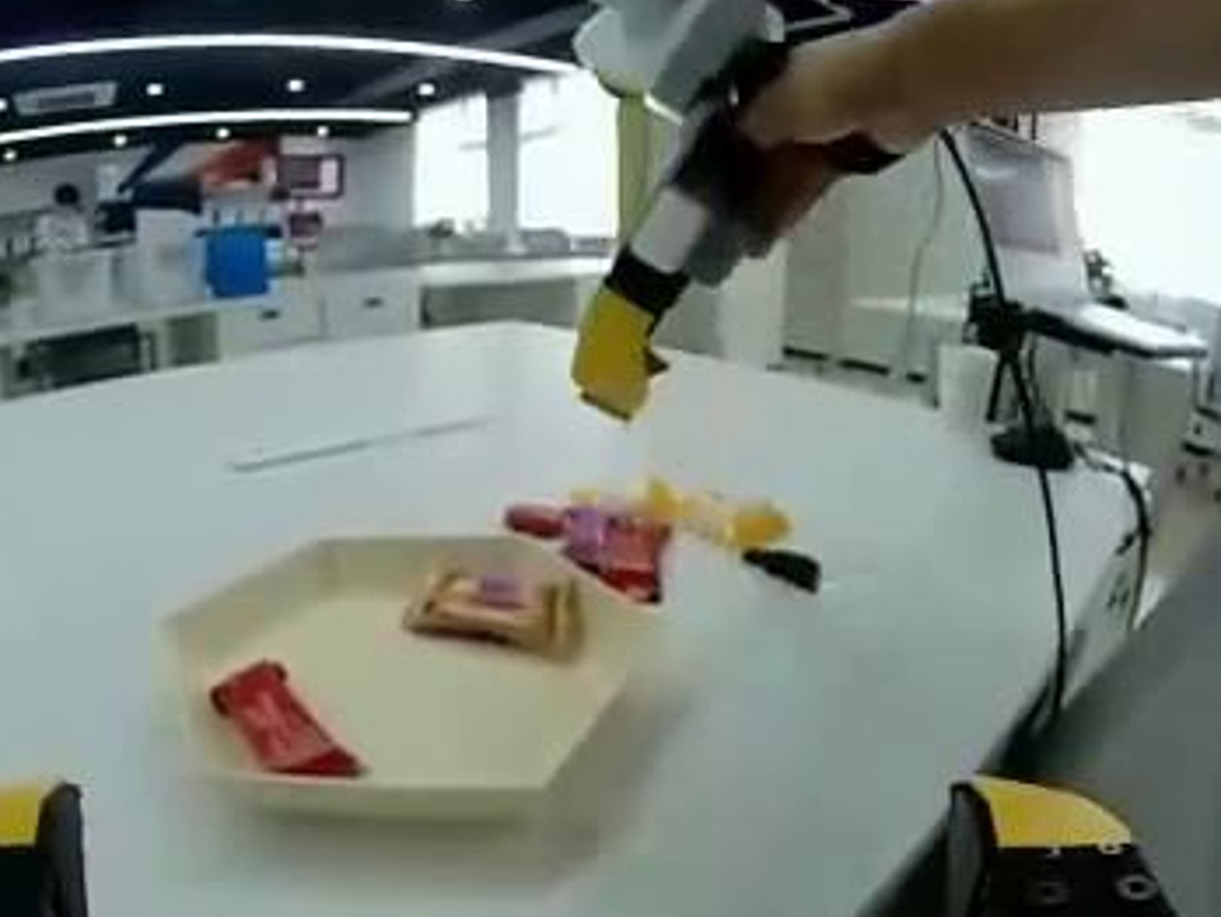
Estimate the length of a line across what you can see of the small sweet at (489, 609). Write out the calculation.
Actual size ≈ 7.8 cm
Edge pixels: (419, 601), (579, 621)
Apparent size = sqrt((579 - 419)^2 + (621 - 601)^2) = 161 px
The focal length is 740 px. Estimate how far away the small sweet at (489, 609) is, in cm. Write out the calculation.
Depth = focal length * actual size / apparent size = 740 * 7.8 / 161 = 35.9 cm
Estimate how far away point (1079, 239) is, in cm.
87.9
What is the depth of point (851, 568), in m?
0.418
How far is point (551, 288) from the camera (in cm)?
324.8
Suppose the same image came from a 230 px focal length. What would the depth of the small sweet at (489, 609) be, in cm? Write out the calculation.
Depth = focal length * actual size / apparent size = 230 * 7.8 / 161 = 11.1 cm
